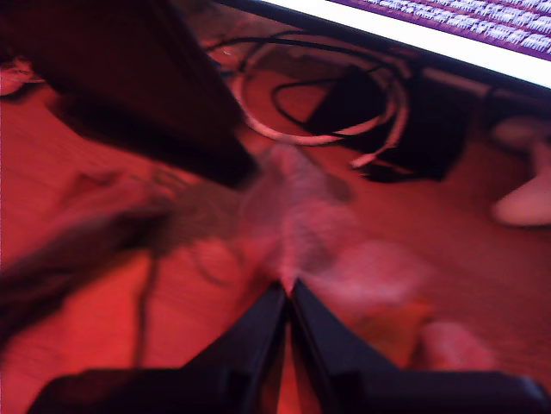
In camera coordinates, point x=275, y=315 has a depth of 10.3 cm.
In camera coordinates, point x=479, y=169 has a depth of 45.8 cm.
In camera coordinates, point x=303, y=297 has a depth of 11.4 cm.
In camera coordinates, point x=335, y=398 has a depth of 6.9 cm.
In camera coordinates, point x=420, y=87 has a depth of 52.4 cm.
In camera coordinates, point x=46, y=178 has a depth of 43.9 cm.
